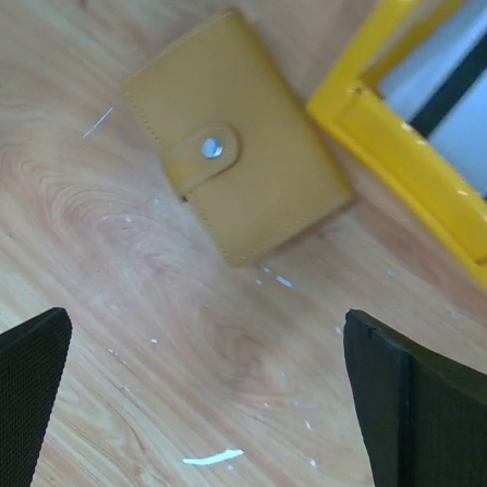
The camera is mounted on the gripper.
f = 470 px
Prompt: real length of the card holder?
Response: 0.103 meters

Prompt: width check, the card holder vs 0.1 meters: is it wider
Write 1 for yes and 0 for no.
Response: 0

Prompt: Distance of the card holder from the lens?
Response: 0.211 meters

